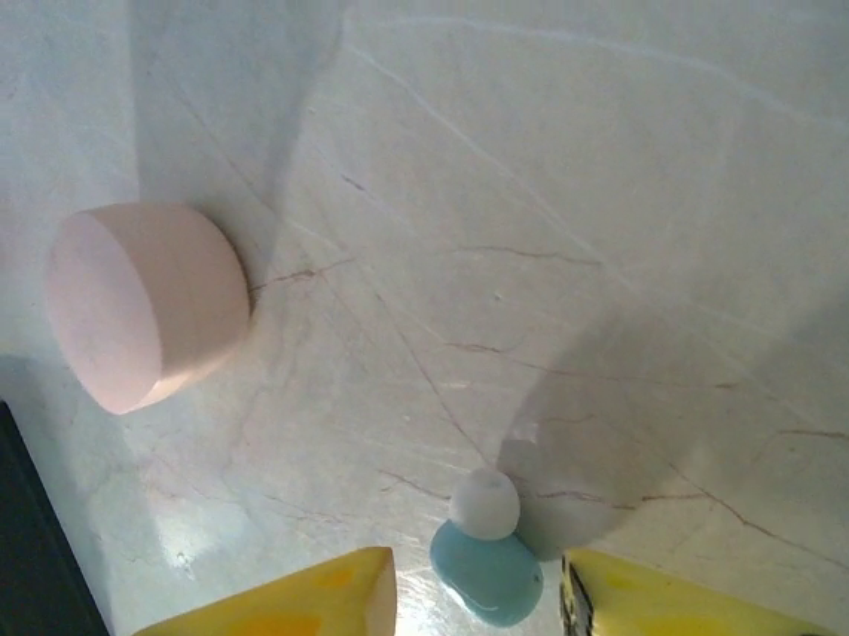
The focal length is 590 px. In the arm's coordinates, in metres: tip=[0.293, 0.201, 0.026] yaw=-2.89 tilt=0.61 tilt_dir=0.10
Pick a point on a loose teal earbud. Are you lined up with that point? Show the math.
Loose teal earbud: pixel (488, 572)
Going straight down, the gripper lands at: (513, 541)
Error right in the image ≈ -0.003 m
Error up in the image ≈ -0.004 m
Image right, in the arm's axes = (cos(yaw), sin(yaw)) = (cos(-2.89), sin(-2.89)) = (-0.969, -0.249)
Image up, in the arm's axes = (-sin(yaw), cos(yaw)) = (0.249, -0.969)
Move = error right * image right + error up * image up = -0.003 * (-0.969, -0.249) + (-0.004) * (0.249, -0.969) = (0.002, 0.005) m
Target = tip + move = (0.293, 0.201) + (0.002, 0.005) = (0.295, 0.206) m
Distance to move = sqrt(0.002^2 + 0.005^2) = 0.005 m
Lined up (within 0.02 m)? 0.005 < 0.02, so yes
